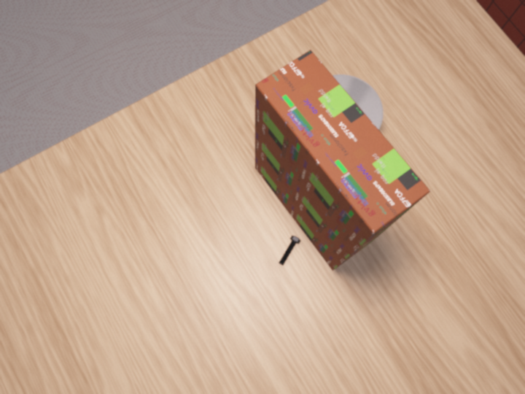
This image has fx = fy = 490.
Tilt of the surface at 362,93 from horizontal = 60 degrees
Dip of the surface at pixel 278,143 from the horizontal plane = 90 degrees
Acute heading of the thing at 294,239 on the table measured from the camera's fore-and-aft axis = 28 degrees
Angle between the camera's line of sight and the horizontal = 73 degrees
